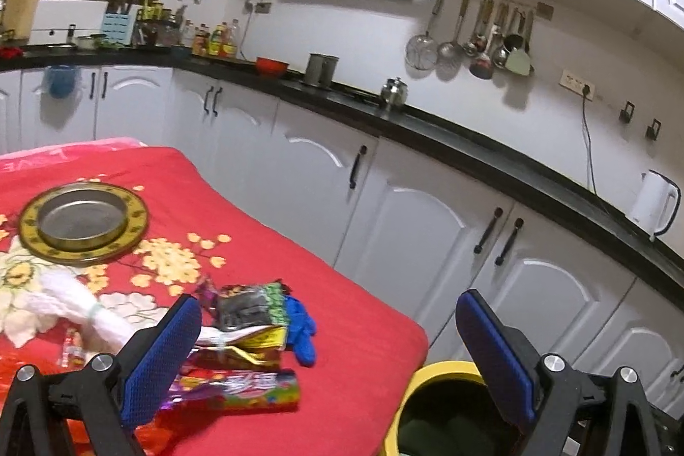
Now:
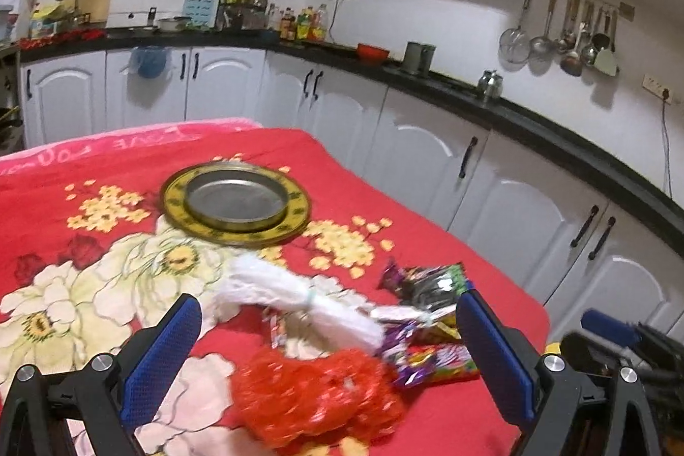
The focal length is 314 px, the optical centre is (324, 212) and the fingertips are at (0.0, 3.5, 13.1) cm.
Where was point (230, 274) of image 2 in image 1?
[41, 288]
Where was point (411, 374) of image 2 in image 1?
[171, 399]
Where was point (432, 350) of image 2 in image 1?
[222, 375]
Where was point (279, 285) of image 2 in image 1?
[69, 298]
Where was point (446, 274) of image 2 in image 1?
[260, 292]
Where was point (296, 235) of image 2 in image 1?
[124, 253]
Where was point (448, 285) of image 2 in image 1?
[263, 304]
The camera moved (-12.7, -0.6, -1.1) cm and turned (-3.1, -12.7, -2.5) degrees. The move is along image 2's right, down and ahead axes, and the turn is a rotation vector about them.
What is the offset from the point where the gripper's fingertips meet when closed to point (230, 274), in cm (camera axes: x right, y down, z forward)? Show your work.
In image 1: (41, 288)
Lens distortion: too large to triangulate
Depth by eye ≈ 24.6 cm
Right of the camera ≈ -7.7 cm
Down from the camera ≈ 5.1 cm
From the fingertips = (right, down, depth) - fingertips = (-7.7, 5.1, 24.6) - (0.0, 3.5, 13.1) = (-7.7, 1.6, 11.5) cm
Would the fingertips close on that exact spot? no
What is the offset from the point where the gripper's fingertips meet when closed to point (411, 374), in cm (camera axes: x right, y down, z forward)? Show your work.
In image 1: (171, 399)
Lens distortion: too large to triangulate
Depth by eye ≈ 18.8 cm
Right of the camera ≈ 5.9 cm
Down from the camera ≈ 11.1 cm
From the fingertips = (right, down, depth) - fingertips = (5.9, 11.1, 18.8) - (0.0, 3.5, 13.1) = (5.9, 7.6, 5.7) cm
Would the fingertips close on that exact spot? no
